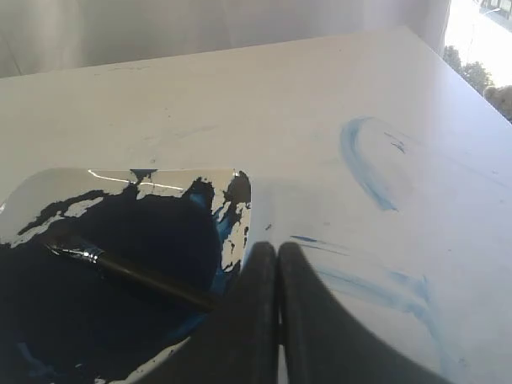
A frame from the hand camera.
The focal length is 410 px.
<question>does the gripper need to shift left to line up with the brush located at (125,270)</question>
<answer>Yes.</answer>
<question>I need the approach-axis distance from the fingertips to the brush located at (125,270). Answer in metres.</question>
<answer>Roughly 0.165 metres.</answer>
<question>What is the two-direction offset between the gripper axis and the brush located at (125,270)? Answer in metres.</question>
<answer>Left: 0.106 metres, down: 0.110 metres.</answer>
